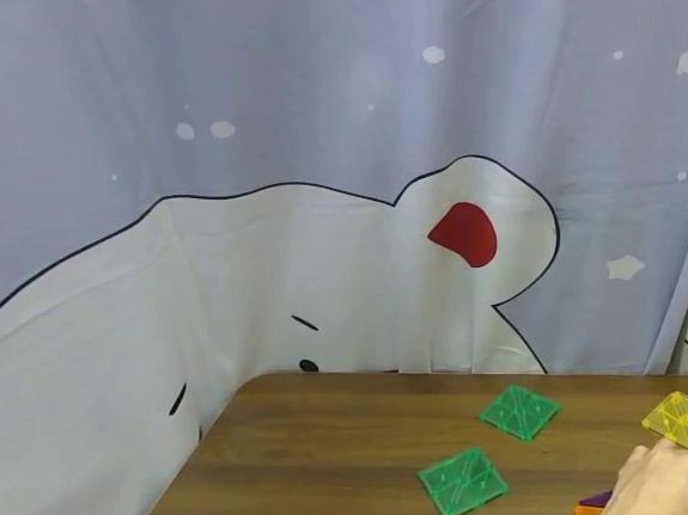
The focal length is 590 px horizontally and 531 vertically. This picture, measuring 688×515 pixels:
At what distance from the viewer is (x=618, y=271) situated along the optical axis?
0.65 metres

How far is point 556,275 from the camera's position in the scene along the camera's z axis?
684mm

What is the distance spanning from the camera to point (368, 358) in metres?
0.86

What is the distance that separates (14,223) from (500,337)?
20.86 inches

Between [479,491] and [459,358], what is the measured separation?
221 mm

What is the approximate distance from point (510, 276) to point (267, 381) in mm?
402

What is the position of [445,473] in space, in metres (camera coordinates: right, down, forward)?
(0.112, 0.264, 0.655)

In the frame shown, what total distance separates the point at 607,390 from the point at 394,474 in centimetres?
29.1

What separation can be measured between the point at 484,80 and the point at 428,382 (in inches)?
18.11

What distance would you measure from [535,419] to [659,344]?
0.19 meters

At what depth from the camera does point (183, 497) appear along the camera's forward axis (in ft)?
2.41

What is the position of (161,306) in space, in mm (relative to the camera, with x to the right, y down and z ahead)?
(-199, 61, 757)

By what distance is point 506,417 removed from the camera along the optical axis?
71.0 cm

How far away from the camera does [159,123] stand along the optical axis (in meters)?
0.71

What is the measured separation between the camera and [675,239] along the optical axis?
0.61 m

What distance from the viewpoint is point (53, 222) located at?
65.6 centimetres

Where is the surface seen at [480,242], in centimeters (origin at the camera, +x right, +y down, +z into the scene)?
(15.9, -1.9, 68.4)

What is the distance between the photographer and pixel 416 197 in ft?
2.28
